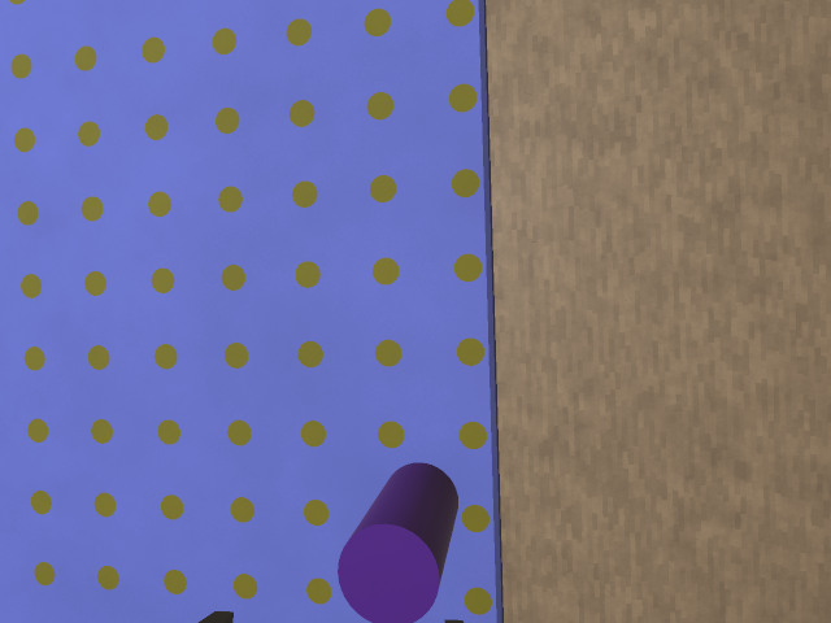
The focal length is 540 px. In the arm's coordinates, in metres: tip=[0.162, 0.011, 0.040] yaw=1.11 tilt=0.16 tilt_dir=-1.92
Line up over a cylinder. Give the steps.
Cylinder: pixel (400, 547)
Going straight down, the gripper lands at: (364, 573)
Error right in the picture: about 0.011 m
Error up in the picture: about 0.009 m
Picture right, in the arm's axes = (cos(yaw), sin(yaw)) = (cos(1.11), sin(1.11)) = (0.445, 0.896)
Picture up, in the arm's axes = (-sin(yaw), cos(yaw)) = (-0.896, 0.445)
Move = error right * picture right + error up * picture up = 0.011 * (0.445, 0.896) + 0.009 * (-0.896, 0.445) = (-0.003, 0.014) m
Goal = tip + move = (0.162, 0.011) + (-0.003, 0.014) = (0.159, 0.025) m
Distance to move = sqrt((-0.003)^2 + 0.014^2) = 0.014 m
Lined up before moving (within 0.02 m)? 0.014 < 0.02, so yes
